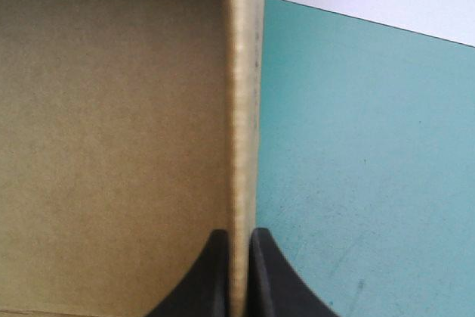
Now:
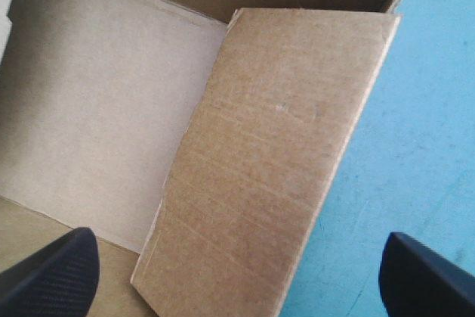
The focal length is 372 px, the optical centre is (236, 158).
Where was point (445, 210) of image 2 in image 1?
[353, 254]
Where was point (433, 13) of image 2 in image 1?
[347, 143]
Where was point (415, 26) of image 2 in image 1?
[337, 148]
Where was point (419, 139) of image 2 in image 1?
[338, 209]
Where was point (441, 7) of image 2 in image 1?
[351, 140]
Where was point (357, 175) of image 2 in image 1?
[301, 226]
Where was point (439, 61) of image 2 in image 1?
[350, 168]
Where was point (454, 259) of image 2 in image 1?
[359, 287]
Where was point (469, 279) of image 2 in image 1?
on the gripper
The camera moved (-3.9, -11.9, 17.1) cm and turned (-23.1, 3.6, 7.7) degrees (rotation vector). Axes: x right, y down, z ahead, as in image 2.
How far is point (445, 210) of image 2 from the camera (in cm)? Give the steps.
In image 1: (353, 254)
Lens distortion: small
With the camera's turn undone = (353, 254) rotated by (23.1, -3.6, -7.7) degrees = (328, 87)
Shift in y = 87 - 210 = -123 px
Pixels from centre = 87 - 158 = -71 px
Depth = (focal length * move down - pixels from centre * move ahead) / shift = (372 * (-11.9) - (-71) * 17.1) / (-123) = (-4426.8 - (-1214.1)) / (-123) = -3212.7 / (-123) = 26.1 cm
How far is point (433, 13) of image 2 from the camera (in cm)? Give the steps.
In image 1: (347, 143)
Lens distortion: small
With the camera's turn undone = (347, 143) rotated by (23.1, -3.6, -7.7) degrees = (319, -32)
Shift in x = 319 - 433 = -114 px
Pixels from centre = 319 - 236 = 83 px
Depth = (focal length * move right - pixels from centre * move ahead) / shift = (372 * (-3.9) - 83 * 17.1) / (-114) = (-1450.8 - 1419.3) / (-114) = -2870.1 / (-114) = 25.2 cm
